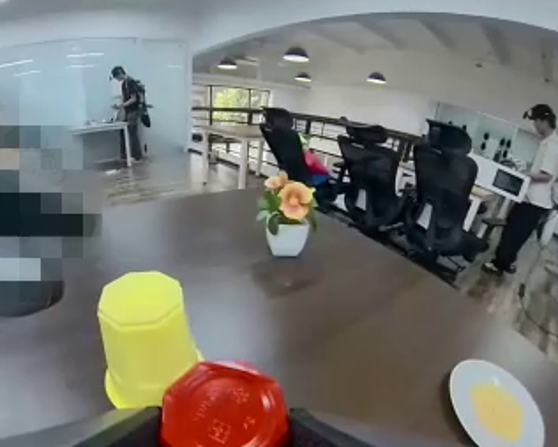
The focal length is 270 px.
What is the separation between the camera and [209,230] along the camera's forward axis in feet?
1.87

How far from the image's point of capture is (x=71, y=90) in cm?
363.9

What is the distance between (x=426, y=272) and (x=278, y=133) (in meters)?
1.58

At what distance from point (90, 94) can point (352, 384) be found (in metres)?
5.46

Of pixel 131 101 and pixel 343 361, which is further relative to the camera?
pixel 131 101

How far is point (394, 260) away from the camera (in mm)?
569

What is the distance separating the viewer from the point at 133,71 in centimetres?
419.1

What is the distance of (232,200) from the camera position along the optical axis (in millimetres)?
770

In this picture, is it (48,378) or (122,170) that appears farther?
(122,170)

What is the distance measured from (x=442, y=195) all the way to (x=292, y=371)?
5.561ft

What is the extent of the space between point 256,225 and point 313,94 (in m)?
5.43

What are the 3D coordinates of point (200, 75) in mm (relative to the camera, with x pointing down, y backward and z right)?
(-2982, -4973, -1429)

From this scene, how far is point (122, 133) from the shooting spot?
4089mm

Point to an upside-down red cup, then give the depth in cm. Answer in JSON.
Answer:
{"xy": [225, 444], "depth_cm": 6.5}

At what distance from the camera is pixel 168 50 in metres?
4.45

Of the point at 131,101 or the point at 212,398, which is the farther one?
the point at 131,101

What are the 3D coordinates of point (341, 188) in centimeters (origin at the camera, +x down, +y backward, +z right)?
(-29.6, -225.8, 51.6)

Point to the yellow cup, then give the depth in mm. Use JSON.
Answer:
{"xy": [145, 340], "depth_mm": 115}

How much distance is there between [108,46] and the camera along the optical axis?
380.3 cm
